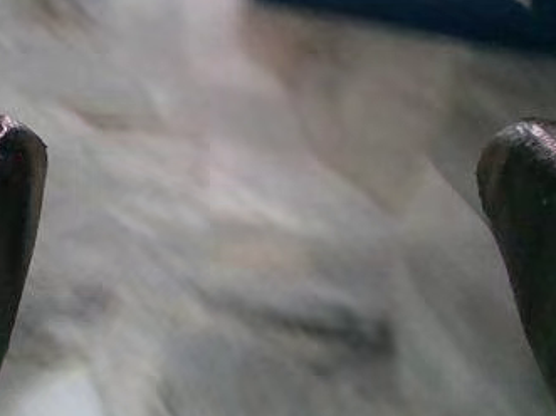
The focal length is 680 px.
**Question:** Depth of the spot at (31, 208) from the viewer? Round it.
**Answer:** roughly 9cm

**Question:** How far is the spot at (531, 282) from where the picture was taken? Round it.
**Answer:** roughly 9cm

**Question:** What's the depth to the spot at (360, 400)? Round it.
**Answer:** roughly 91cm

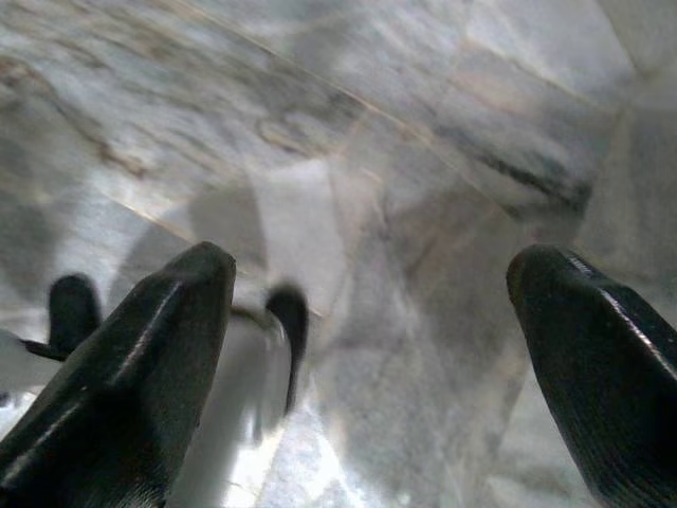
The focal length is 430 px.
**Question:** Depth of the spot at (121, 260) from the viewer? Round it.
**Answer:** roughly 64cm

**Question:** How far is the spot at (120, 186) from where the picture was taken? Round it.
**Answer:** roughly 64cm

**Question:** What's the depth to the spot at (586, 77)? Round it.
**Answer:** roughly 66cm

